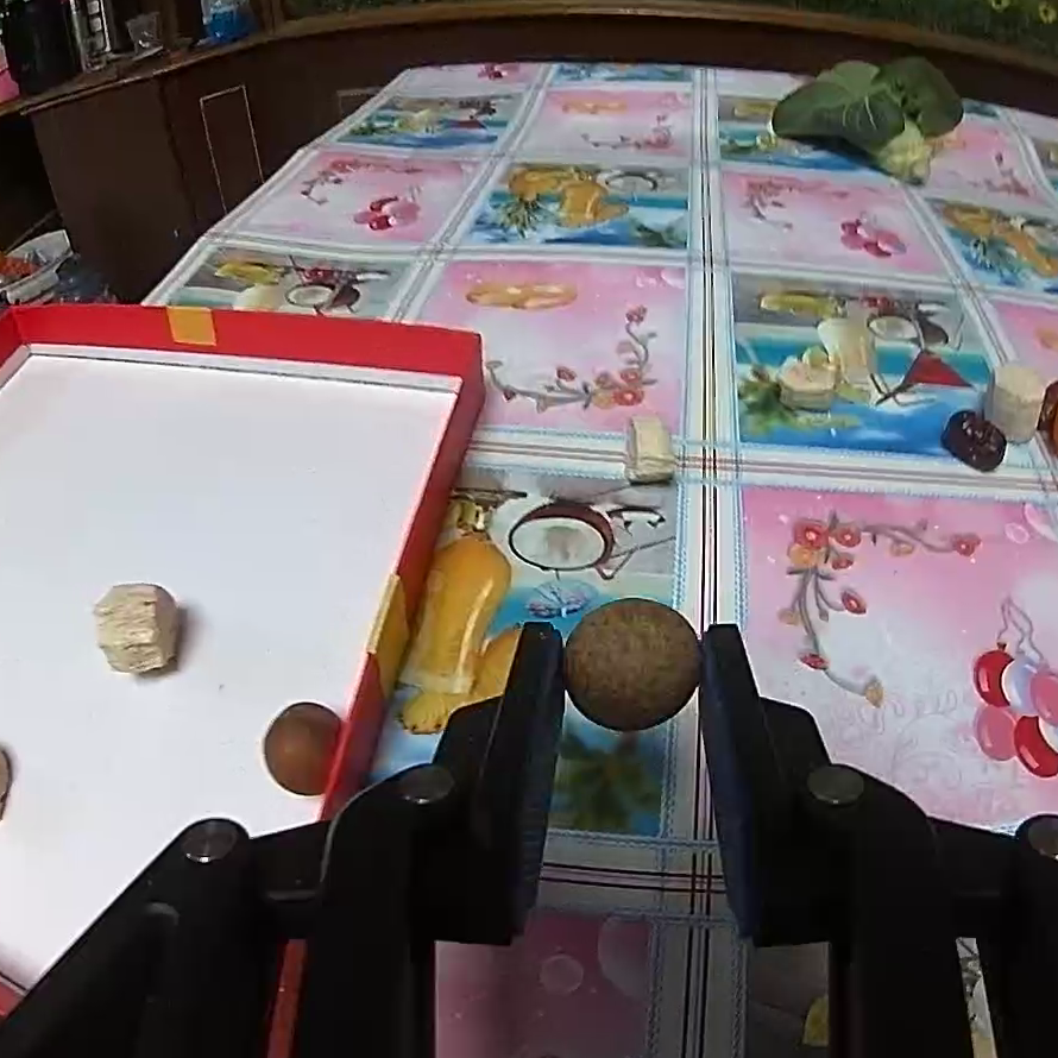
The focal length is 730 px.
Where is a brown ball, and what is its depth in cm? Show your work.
Position in the image: (635, 661)
Edges: (633, 599), (633, 730)
Apparent span = 730 − 599 = 131 px
Physical span ≈ 2.2 cm
Distance from the camera = focal length × physical span ÷ apparent span = 730 × 2.2 ÷ 131 = 12.3 cm
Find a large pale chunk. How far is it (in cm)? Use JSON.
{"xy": [139, 618], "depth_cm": 16.8}
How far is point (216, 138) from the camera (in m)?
1.244
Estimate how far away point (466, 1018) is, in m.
0.127
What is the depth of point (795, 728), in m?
0.096
